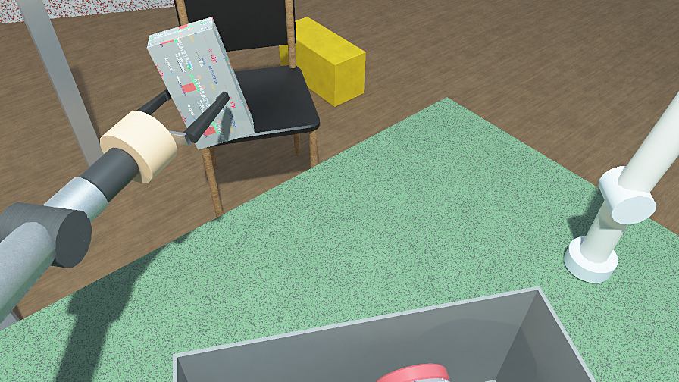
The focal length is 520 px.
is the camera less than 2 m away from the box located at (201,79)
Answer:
yes
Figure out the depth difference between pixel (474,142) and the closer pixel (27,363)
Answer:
0.370 m
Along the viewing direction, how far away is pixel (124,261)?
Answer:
1.962 m
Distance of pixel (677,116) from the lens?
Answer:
0.650 m
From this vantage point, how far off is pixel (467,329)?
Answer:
0.611 m
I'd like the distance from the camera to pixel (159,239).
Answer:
2.041 m
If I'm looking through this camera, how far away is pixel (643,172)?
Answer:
0.711 m
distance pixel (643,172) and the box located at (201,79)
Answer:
0.621 m
